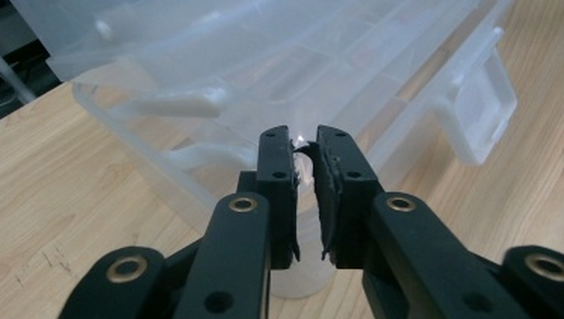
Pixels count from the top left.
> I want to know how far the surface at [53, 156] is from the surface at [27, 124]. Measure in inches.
My estimate is 2.8 inches.
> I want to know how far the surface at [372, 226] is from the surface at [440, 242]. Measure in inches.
My estimate is 0.7 inches.
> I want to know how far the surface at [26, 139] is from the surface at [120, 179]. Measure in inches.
My estimate is 5.1 inches.
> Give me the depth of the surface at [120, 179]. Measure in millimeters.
Its depth is about 279 millimeters.
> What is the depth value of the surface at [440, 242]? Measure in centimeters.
The surface at [440, 242] sits about 6.5 centimeters away.
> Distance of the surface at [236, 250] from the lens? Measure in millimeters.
I'd estimate 63 millimeters.
